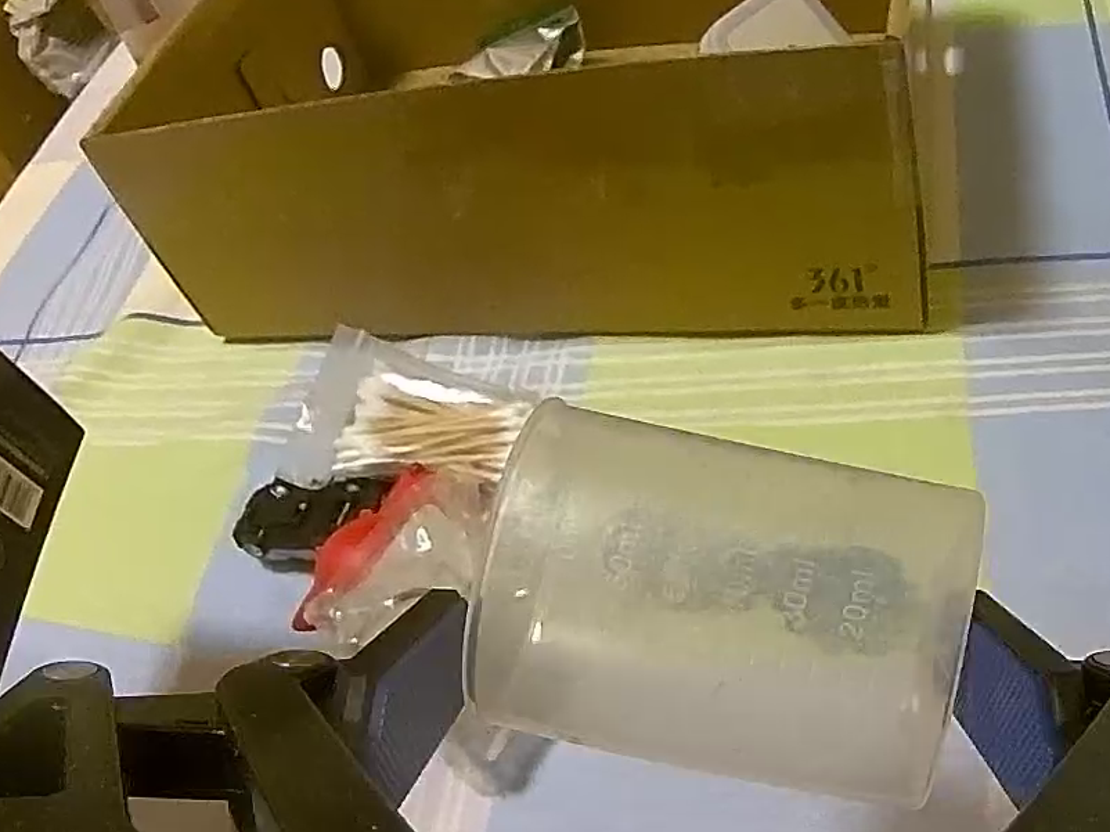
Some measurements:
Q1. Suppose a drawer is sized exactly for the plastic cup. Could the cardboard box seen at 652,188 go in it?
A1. no

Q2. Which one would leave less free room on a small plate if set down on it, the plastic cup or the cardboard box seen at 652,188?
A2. the cardboard box

